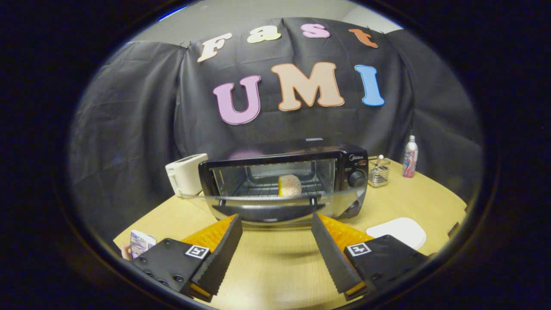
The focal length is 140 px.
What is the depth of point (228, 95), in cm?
70.1
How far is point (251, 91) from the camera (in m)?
0.669
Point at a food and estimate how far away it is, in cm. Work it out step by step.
Position in the image: (289, 186)
Edge pixels: (278, 185), (301, 185)
Apparent size = 301 - 278 = 23 px
True size: about 4.7 cm
Distance = focal length * true size / apparent size = 140 * 4.7 / 23 = 28.6 cm
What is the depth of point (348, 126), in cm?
66.6
